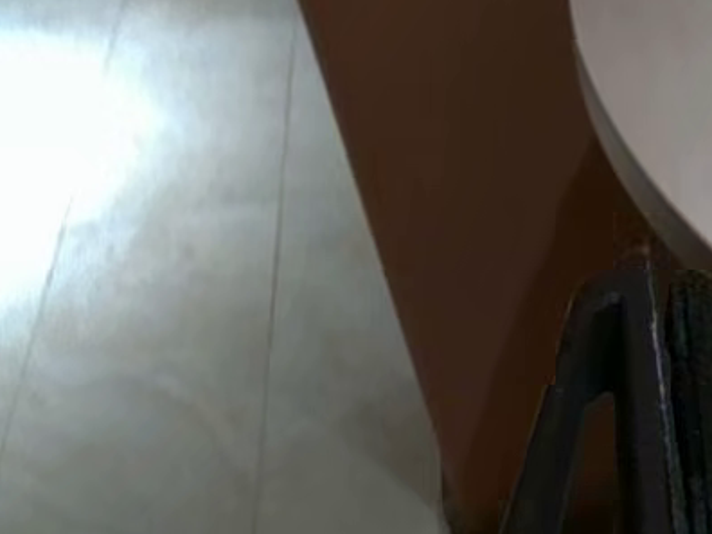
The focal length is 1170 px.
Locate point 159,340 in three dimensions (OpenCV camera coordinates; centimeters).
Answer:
(-23.3, 9.3, 148.8)

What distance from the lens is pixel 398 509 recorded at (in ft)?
4.020

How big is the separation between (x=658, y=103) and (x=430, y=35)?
1.414 feet

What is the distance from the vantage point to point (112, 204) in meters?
1.702

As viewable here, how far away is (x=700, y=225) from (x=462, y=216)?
1.864 feet

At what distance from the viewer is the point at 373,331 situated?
4.653 ft

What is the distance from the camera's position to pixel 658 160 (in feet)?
1.190

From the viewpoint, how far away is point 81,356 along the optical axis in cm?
149.8

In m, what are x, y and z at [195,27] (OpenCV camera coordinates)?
(-0.247, -0.378, 1.989)

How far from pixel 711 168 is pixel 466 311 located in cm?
62.0

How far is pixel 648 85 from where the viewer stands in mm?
391

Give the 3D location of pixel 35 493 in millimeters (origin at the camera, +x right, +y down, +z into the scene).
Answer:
(-348, 254, 1361)

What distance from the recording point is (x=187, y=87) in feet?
6.142

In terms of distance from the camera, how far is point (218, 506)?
128.5 centimetres

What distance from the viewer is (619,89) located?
1.288ft

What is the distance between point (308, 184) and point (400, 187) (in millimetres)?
756
